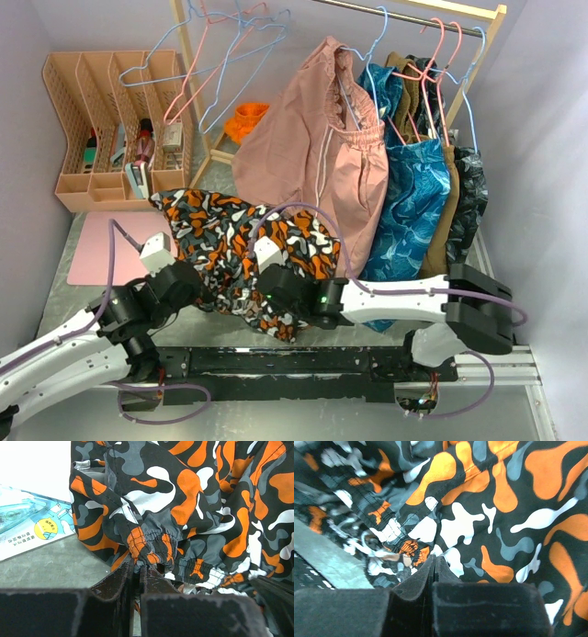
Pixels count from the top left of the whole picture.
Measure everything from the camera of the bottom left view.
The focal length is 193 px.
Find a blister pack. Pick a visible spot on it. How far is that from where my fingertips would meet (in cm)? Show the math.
Where the fingertips would meet: at (139, 557), depth ≈ 14.9 cm
Blister pack: at (3, 524), depth ≈ 17.9 cm
Ahead = object depth - fingertip depth = 17.9 - 14.9 = 3.0 cm
Right of the fingertips ≈ -12.9 cm
Down from the fingertips ≈ -2.7 cm
Straight-line distance = √(ahead² + right² + down²) = √(3.0² + (-12.9)² + (-2.7)²) = 13.5 cm
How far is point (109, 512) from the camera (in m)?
0.153
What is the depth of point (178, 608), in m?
0.032
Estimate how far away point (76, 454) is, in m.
0.199
